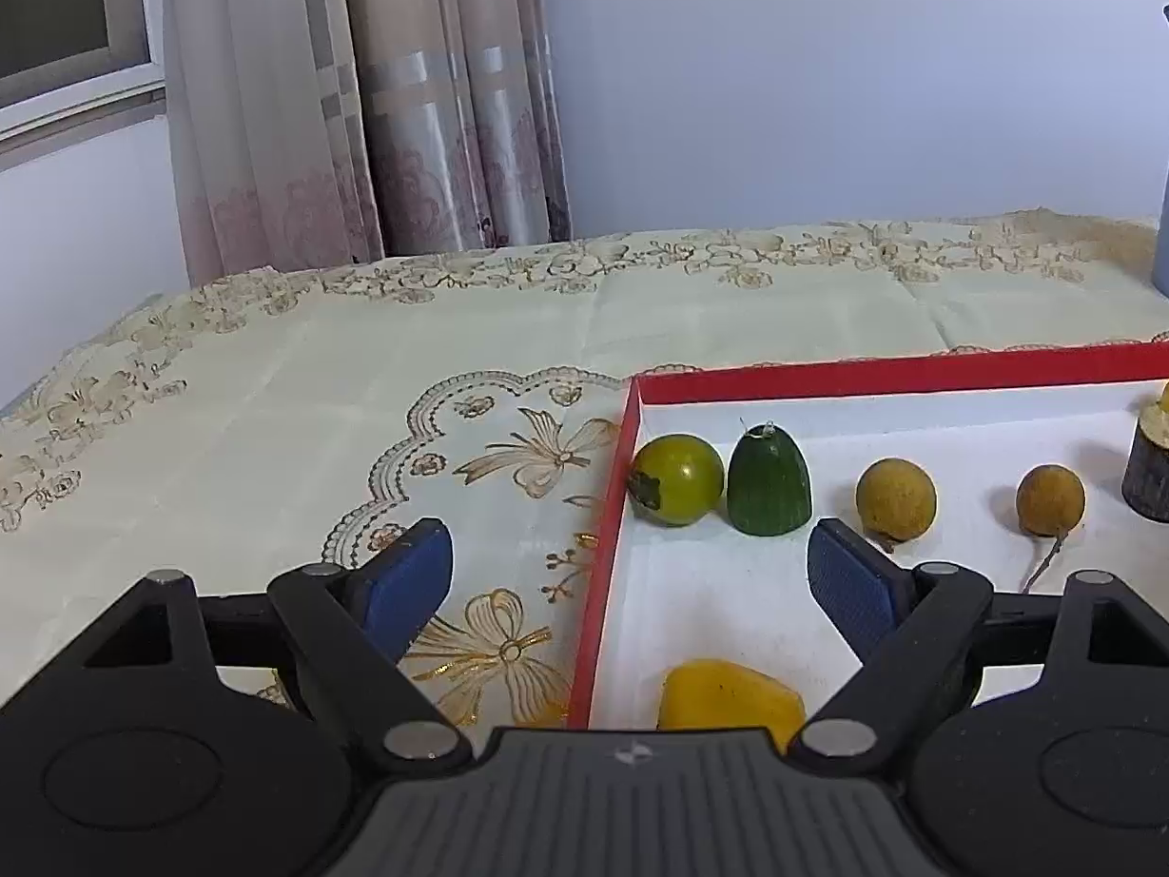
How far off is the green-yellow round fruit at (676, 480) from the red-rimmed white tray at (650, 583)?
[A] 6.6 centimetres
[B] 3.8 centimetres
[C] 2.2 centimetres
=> B
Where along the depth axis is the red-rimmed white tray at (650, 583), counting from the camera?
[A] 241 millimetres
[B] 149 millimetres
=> A
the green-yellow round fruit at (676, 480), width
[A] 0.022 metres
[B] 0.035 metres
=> B
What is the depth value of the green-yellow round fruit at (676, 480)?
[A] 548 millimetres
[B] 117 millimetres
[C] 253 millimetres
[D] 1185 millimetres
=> C
